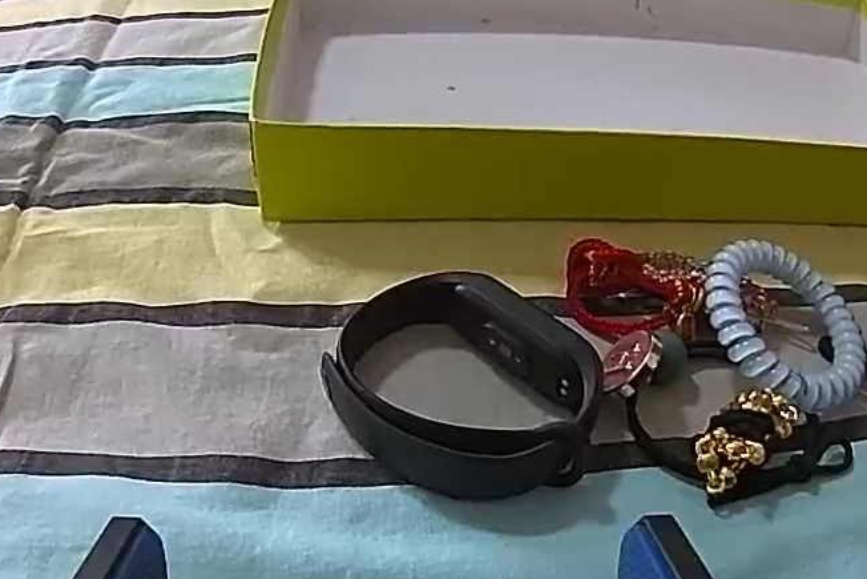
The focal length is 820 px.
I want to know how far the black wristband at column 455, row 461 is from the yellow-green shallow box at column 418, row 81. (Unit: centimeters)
~18.2 cm

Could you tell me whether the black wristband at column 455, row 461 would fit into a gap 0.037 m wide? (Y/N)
N

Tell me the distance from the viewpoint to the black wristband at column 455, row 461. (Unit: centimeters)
I'd say 17.1 cm.

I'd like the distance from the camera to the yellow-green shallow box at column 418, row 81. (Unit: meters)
Approximately 0.307 m.

